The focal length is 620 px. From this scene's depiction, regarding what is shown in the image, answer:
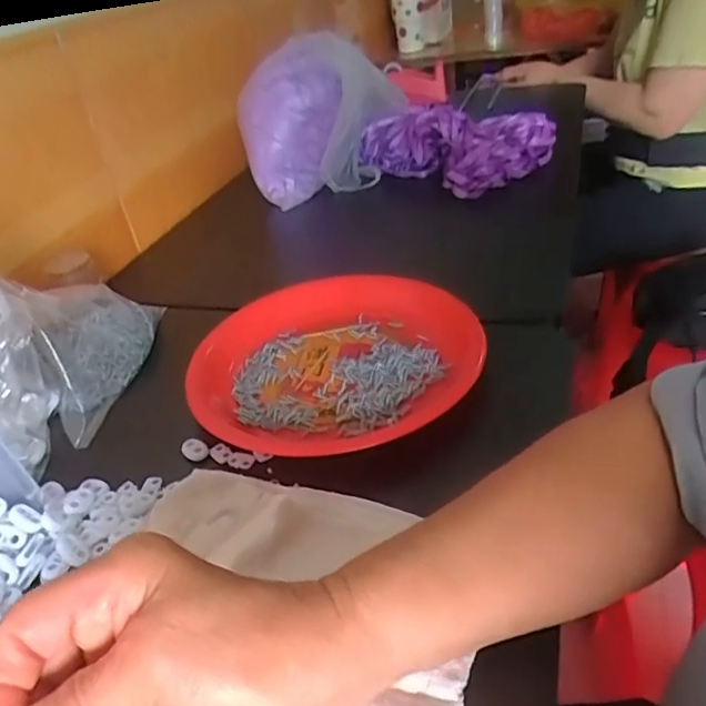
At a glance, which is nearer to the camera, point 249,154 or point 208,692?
point 208,692

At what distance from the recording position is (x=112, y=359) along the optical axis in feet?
1.762

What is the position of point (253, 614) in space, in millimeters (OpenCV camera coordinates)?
(-35, 93, 221)

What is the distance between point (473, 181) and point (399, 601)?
617 millimetres

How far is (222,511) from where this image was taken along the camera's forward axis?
1.302ft

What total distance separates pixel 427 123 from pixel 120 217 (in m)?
0.405

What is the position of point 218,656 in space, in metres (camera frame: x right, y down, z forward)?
(-0.045, 0.101, 0.208)

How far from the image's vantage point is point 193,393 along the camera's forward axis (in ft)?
1.495

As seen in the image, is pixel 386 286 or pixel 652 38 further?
pixel 652 38

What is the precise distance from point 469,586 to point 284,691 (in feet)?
0.281

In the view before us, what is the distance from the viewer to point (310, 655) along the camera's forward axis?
222mm

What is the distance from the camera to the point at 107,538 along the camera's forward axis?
1.267 ft

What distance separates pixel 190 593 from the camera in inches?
8.50

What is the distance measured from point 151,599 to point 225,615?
0.085 feet

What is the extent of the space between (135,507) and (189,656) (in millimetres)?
222

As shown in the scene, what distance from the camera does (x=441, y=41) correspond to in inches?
59.61

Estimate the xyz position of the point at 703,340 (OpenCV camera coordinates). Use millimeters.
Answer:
(518, -19, 921)

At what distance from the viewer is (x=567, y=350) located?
534 mm

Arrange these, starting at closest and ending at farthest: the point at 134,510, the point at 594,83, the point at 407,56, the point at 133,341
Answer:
the point at 134,510 < the point at 133,341 < the point at 594,83 < the point at 407,56

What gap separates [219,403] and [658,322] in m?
0.819

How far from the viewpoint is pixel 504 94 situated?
3.879 feet

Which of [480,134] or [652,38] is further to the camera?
[652,38]

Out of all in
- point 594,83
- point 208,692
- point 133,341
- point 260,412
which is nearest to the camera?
point 208,692
